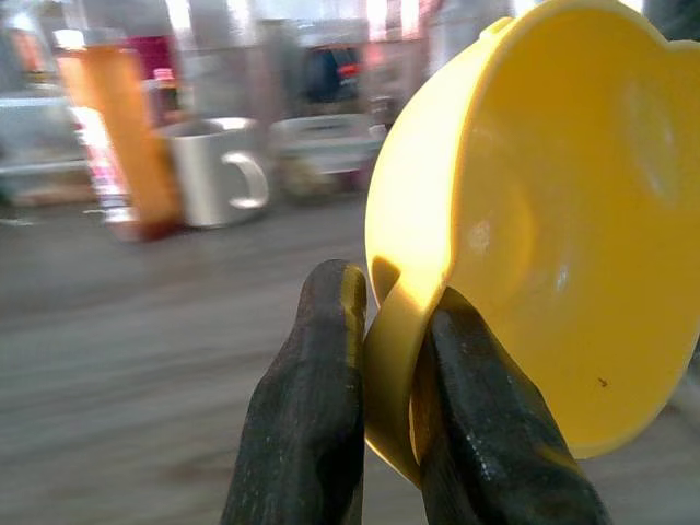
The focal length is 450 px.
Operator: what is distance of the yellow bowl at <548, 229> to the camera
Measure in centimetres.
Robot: Somewhere near 16 cm.
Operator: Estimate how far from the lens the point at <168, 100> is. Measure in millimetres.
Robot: I'd estimate 492 mm.
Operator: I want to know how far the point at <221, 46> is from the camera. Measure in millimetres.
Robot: It's roughly 456 mm from the lens.
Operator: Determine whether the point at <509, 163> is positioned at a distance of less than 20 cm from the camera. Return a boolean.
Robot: true
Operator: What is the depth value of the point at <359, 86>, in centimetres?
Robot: About 54 cm from the camera.
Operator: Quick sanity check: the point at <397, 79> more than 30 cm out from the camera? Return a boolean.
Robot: true
